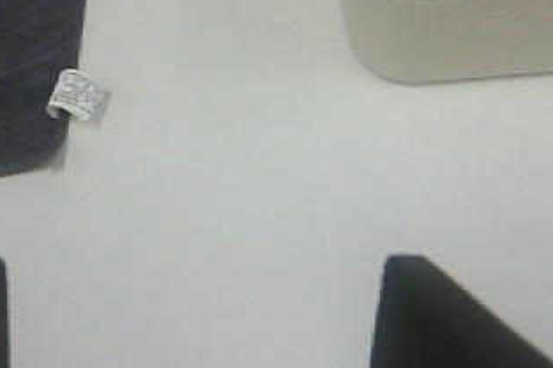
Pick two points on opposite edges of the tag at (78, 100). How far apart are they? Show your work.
Actual size: about 2.7 cm
Opposite edges: (55, 89), (100, 111)
Apparent size = sqrt((100 - 55)^2 + (111 - 89)^2) = 50 px
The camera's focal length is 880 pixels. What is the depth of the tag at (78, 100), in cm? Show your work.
Distance = focal length * actual size / apparent size = 880 * 2.7 / 50 = 47.5 cm
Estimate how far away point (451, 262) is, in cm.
40.4
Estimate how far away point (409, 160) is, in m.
0.441
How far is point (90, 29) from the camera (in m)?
0.515
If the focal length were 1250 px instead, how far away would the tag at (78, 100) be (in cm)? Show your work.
Distance = focal length * actual size / apparent size = 1250 * 2.7 / 50 = 67.5 cm
